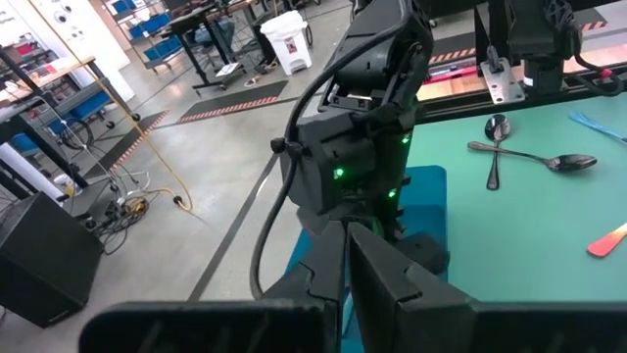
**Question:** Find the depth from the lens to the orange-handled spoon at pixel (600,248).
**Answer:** ~34.2 cm

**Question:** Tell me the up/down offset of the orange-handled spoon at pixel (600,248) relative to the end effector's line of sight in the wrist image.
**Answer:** Down by 13.2 cm

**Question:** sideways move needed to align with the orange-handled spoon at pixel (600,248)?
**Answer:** Right by 29.8 cm

